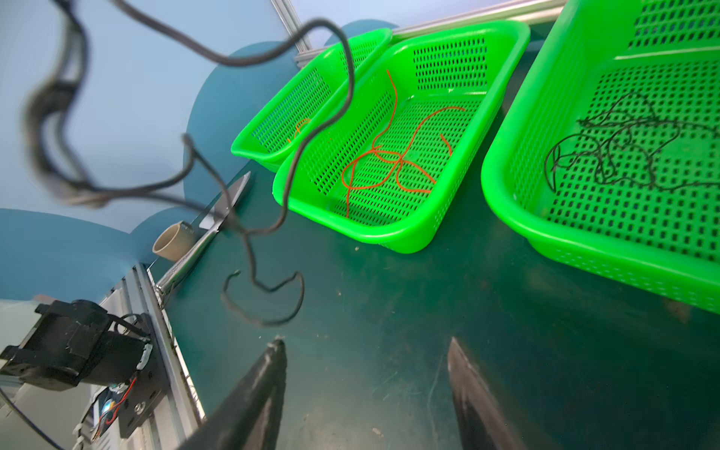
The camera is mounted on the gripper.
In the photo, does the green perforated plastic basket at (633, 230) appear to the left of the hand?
no
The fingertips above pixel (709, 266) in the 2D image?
No.
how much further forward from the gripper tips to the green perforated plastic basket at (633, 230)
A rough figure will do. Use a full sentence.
Depth-wise, along the approach, the green perforated plastic basket at (633, 230) lies in front of the fingers by 0.14m.
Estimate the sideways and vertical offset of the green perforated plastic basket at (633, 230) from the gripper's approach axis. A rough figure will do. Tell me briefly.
It's 0.25m right and 0.03m down in the gripper's frame.
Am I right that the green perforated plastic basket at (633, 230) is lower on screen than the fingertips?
No.
